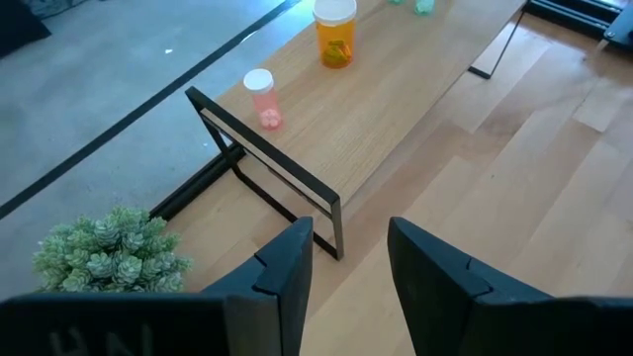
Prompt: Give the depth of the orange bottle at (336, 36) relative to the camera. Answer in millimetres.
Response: About 332 millimetres

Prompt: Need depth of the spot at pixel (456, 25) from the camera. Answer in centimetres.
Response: About 39.5 centimetres

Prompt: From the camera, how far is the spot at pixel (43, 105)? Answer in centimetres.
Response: About 163.4 centimetres

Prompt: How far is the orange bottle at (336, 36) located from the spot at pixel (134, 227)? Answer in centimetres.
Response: About 28.6 centimetres

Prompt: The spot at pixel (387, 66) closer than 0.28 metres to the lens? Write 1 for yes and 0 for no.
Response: 0

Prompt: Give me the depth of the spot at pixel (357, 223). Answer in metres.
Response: About 0.434 metres

